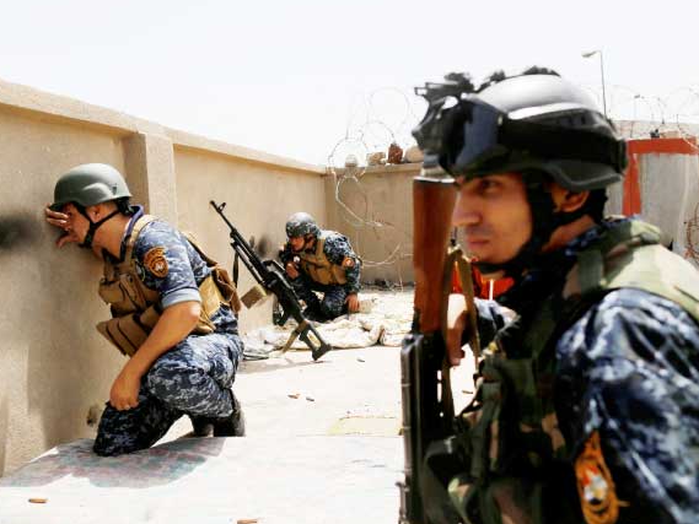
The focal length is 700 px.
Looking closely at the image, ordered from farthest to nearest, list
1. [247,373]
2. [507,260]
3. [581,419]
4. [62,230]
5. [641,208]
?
1. [641,208]
2. [247,373]
3. [62,230]
4. [507,260]
5. [581,419]

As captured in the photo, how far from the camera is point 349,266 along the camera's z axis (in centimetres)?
752

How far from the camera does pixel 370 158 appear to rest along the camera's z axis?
11.1 m

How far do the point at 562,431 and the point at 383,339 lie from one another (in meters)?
5.29

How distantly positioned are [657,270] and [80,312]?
2.95 metres

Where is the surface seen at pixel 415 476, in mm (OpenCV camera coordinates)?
(146, 473, 1538)

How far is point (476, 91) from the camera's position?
1.37 metres

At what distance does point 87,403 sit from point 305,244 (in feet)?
14.4

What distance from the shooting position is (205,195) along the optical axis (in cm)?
633

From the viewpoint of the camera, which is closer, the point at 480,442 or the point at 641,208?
the point at 480,442

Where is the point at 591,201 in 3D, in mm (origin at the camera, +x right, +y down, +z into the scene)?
(432, -107, 1249)

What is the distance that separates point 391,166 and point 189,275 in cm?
814

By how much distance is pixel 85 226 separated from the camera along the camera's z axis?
3.11 meters

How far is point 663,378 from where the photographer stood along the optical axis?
92 centimetres

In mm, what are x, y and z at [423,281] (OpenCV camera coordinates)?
(179, 48, 1695)

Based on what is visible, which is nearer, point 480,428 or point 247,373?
point 480,428

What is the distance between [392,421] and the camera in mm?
3795

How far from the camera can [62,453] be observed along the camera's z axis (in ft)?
9.73

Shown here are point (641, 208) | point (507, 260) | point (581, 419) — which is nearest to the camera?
point (581, 419)

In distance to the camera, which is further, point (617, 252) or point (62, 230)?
point (62, 230)

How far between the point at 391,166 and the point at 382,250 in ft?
4.41

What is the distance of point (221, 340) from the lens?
327cm

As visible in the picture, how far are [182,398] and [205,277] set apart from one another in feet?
2.25
